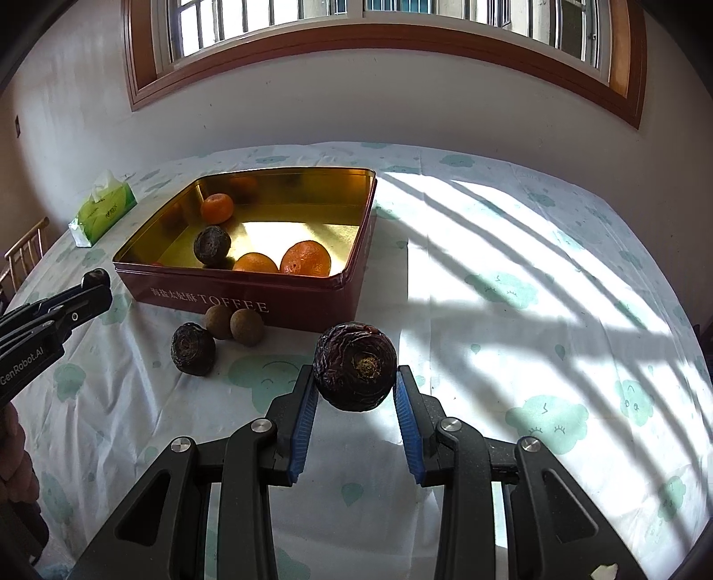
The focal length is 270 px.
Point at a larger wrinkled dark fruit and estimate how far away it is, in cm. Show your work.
Position in the image: (355, 357)
Endpoints: (351, 411), (359, 322)
Apparent size = √((359 − 351)² + (411 − 322)²) = 89 px
Physical size ≈ 3.7 cm
Depth = focal length × physical size / apparent size = 270 × 3.7 / 89 = 11.2 cm
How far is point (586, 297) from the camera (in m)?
0.20
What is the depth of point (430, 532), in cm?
9.9
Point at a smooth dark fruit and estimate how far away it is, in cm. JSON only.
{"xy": [219, 315], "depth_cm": 17.5}
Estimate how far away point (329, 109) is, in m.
0.53
